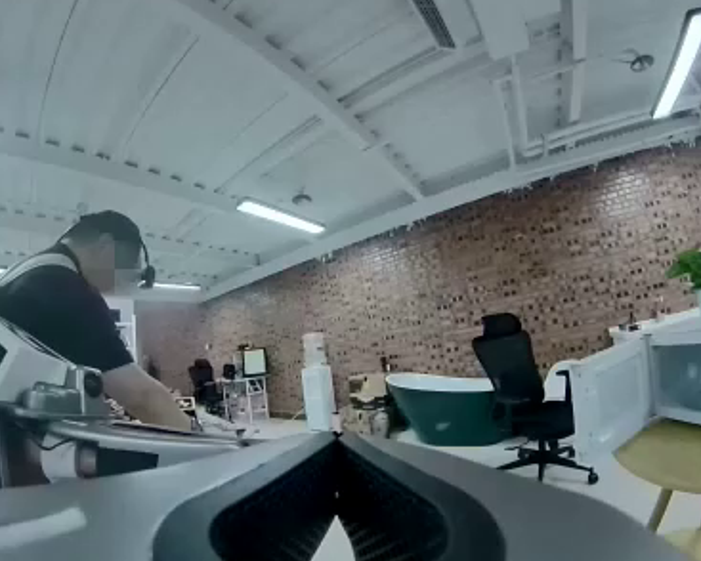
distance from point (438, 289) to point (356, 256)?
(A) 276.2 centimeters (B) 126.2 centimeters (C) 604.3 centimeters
B
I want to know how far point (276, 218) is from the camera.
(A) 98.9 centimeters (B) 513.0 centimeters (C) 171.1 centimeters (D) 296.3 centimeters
D
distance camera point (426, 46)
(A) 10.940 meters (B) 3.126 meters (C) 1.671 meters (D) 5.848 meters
C
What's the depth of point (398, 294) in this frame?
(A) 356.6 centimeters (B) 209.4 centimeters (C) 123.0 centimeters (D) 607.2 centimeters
A
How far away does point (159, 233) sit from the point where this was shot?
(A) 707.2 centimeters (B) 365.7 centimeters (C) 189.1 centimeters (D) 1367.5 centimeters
B
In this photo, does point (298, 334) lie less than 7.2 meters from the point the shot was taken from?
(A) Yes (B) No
A
